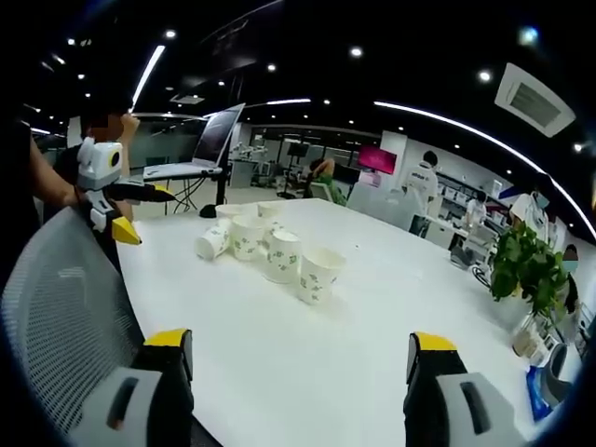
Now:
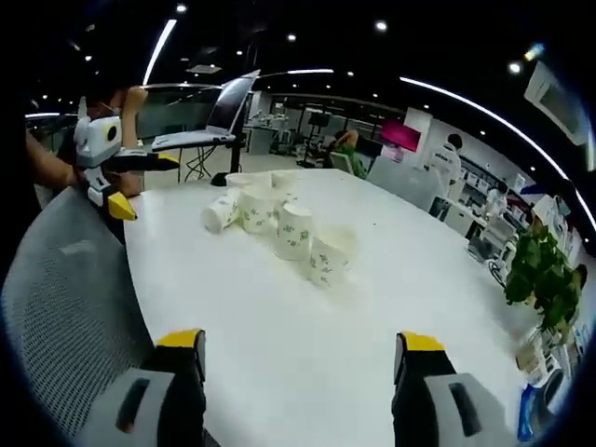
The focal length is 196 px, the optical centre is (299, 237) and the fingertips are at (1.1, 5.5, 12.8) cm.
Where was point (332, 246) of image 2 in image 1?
[322, 265]
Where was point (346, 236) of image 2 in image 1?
[334, 255]
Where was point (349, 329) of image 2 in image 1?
[343, 340]
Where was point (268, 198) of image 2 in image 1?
[257, 227]
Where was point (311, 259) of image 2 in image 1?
[301, 280]
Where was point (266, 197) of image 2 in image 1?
[255, 226]
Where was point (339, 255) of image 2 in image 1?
[328, 273]
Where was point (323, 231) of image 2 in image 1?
[312, 253]
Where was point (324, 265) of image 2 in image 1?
[314, 284]
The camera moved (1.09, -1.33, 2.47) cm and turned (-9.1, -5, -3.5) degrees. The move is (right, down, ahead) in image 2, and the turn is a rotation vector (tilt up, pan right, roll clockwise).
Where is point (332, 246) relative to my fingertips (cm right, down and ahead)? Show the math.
Same point in image 1: (322, 265)
Lens distortion: small
Without the rotation = (322, 265) rotated by (9.1, 5, 3.5) degrees = (338, 236)
Shift in y = 236 - 246 = -10 px
Pixels from centre = 236 - 237 = -1 px
Depth = (focal length · move down - pixels from centre · move ahead) / shift = (196 · (-1.33) - (-1) · 2.47) / (-10) = (-260.68 - (-2.47)) / (-10) = -258.21 / (-10) = 25.8 cm
Right of the camera = (x - centre x) · depth / focal length = (332 - 299) · 25.8 / 196 = 4.3 cm
Down from the camera = (y - centre y) · depth / focal length = (246 - 237) · 25.8 / 196 = 1.2 cm
Offset = (right, down, depth) - fingertips = (4.3, 1.2, 25.8) - (1.1, 5.5, 12.8) = (3.2, -4.3, 13.0) cm
Between the fingers? no
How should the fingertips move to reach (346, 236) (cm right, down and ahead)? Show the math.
Same point in image 1: (334, 255)
Lens distortion: small
Without the rotation = (334, 255) rotated by (9.1, 5, 3.5) degrees = (352, 227)
Shift in y = 227 - 236 = -9 px, too small to triangulate
Estimated depth ≈ 29.7 cm
Right of the camera ≈ 7.3 cm
Down from the camera ≈ -0.2 cm
Offset = (right, down, depth) - fingertips = (7.3, -0.2, 29.7) - (1.1, 5.5, 12.8) = (6.2, -5.7, 16.9) cm
Between the fingers? no
